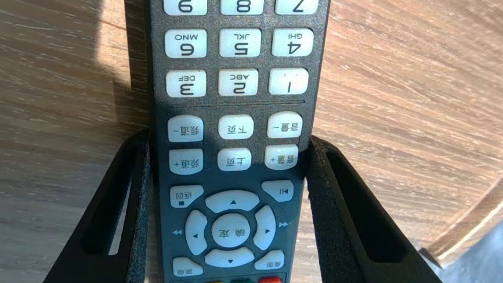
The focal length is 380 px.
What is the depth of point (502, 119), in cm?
18.7
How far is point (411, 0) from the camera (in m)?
0.14
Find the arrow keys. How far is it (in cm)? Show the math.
Location: (230, 258)
Edges: (204, 259), (253, 256)
Apparent size = √((253 - 204)² + (259 - 256)²) = 49 px
True size ≈ 1.8 cm
Depth = focal length × true size / apparent size = 380 × 1.8 / 49 = 14.0 cm
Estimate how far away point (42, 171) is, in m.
0.13
